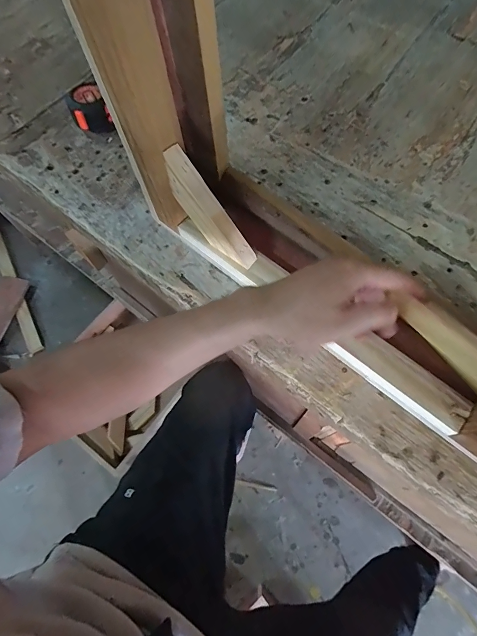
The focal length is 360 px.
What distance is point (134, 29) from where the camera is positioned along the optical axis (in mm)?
254

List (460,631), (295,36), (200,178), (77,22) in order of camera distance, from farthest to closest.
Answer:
(460,631), (295,36), (200,178), (77,22)

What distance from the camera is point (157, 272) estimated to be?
464 mm

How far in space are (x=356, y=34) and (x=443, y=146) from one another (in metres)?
0.293

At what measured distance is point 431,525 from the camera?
0.692 m

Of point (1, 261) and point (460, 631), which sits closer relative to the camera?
point (460, 631)

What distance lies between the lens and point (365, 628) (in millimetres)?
578

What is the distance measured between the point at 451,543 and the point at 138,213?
829 mm

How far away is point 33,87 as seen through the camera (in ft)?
2.059

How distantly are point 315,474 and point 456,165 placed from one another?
2.830 feet

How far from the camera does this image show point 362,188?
49.8 centimetres

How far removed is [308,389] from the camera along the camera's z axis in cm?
39.6

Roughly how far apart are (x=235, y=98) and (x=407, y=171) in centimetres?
29.7

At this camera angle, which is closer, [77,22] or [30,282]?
[77,22]

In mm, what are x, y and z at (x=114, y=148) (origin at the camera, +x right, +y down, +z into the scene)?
(-185, -254, 545)

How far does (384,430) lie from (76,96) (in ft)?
1.978

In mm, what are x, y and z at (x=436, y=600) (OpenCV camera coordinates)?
(511, 726, 932)

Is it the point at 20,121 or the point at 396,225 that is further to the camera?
the point at 20,121

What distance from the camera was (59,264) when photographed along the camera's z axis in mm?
1352

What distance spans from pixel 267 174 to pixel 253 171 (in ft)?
0.074

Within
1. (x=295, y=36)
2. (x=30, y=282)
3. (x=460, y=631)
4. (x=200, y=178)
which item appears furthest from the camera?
(x=30, y=282)

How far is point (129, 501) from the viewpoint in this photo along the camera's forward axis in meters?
0.485

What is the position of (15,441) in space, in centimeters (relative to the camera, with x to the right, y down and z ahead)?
(-17.0, 9.4, 28.5)
